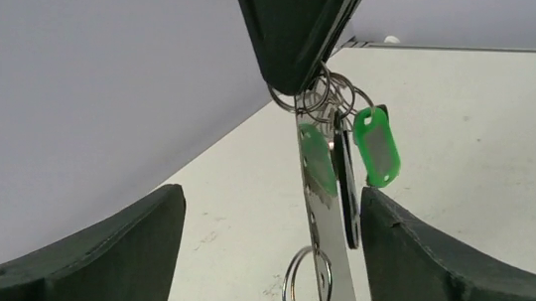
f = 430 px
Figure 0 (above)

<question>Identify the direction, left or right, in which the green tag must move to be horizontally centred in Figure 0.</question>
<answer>Left</answer>
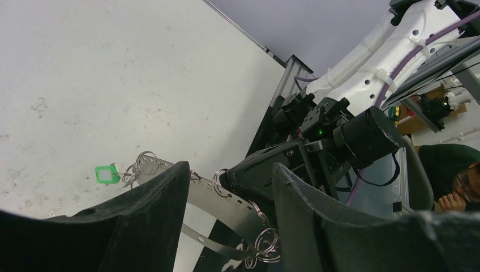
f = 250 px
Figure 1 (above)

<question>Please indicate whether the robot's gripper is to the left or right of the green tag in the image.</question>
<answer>Right</answer>
